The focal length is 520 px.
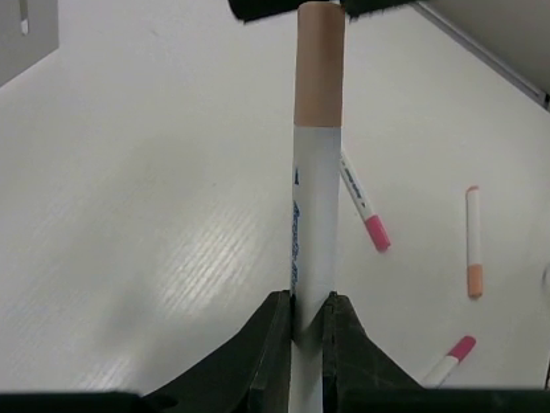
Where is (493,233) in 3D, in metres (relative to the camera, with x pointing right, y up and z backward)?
(0.226, -0.028, -0.515)

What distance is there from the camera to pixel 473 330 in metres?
0.455

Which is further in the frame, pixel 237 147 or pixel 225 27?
pixel 225 27

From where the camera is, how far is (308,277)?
14.0cm

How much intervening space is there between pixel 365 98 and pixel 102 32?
0.255 meters

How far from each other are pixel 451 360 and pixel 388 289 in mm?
83

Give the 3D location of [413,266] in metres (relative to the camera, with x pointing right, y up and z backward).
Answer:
(0.127, -0.055, -0.465)

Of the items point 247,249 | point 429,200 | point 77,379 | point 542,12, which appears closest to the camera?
point 77,379

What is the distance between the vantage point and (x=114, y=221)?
0.398 m

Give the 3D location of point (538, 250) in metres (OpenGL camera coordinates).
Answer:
(0.282, -0.047, -0.526)

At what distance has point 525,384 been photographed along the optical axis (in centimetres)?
44.5

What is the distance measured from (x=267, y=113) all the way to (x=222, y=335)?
21.4 centimetres

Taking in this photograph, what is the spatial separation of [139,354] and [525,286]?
37.3 cm

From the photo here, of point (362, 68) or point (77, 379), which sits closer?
point (77, 379)

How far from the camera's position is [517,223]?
1.752ft

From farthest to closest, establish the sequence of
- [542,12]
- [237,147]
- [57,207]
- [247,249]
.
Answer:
[542,12] > [237,147] > [247,249] > [57,207]

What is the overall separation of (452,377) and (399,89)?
1.020 ft

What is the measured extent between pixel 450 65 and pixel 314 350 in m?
0.556

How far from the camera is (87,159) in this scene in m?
0.414

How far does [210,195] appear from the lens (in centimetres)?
43.3

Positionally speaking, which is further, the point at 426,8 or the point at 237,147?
the point at 426,8

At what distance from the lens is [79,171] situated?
16.05 inches

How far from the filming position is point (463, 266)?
48.4 cm
